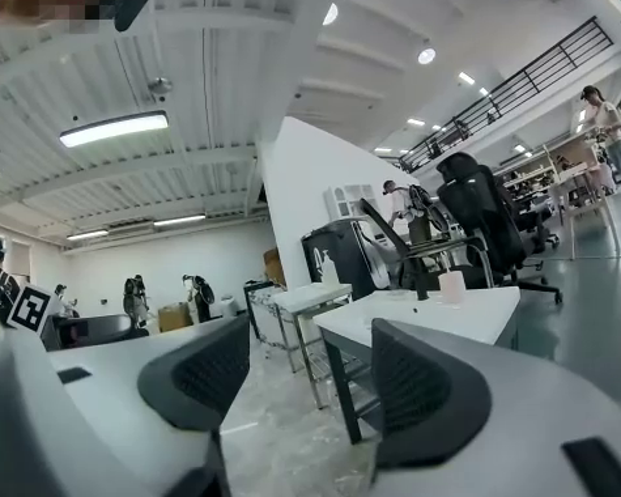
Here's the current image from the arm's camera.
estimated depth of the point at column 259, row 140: 2321 millimetres.
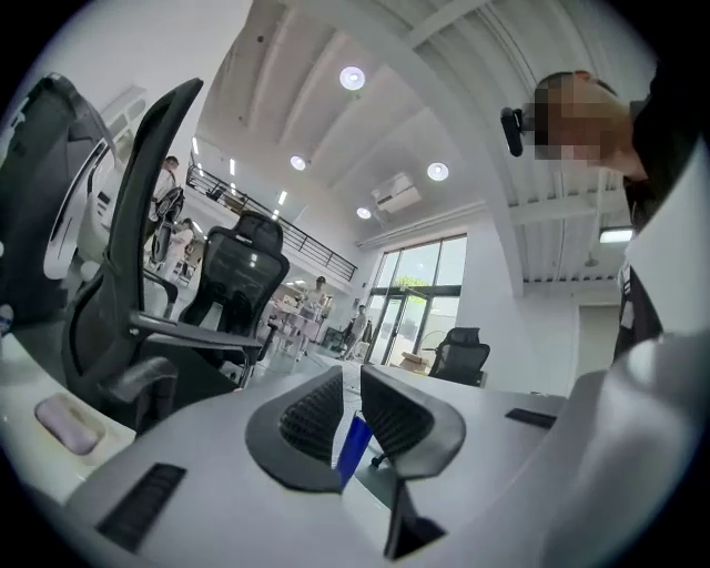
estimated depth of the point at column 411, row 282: 5051 millimetres.
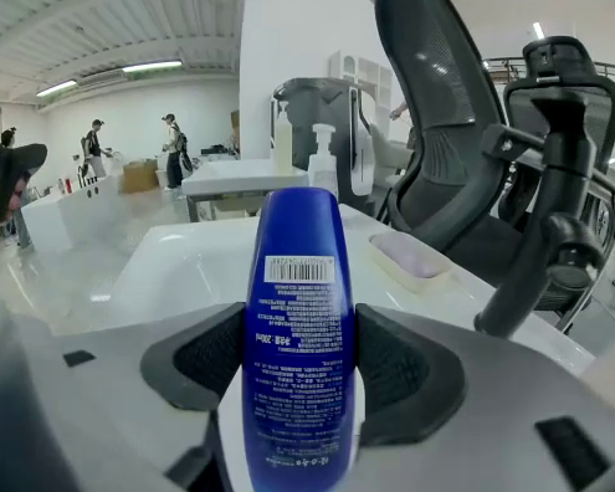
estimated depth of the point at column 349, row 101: 972 millimetres.
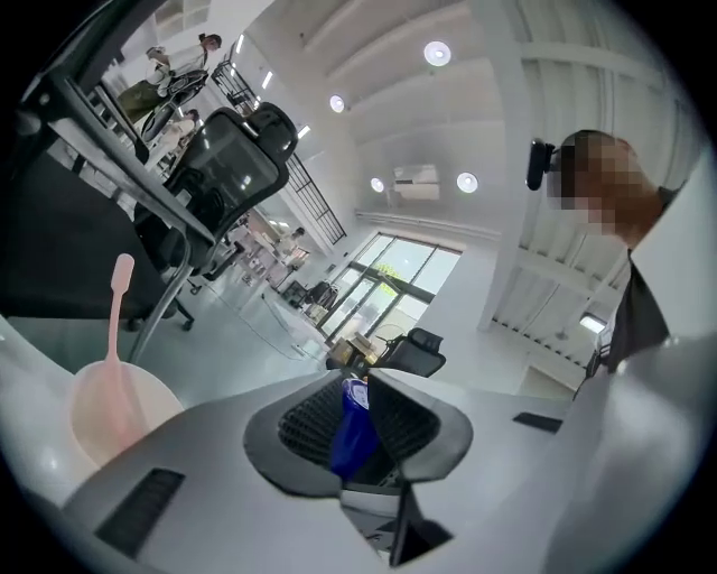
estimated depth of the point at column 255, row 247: 1708 millimetres.
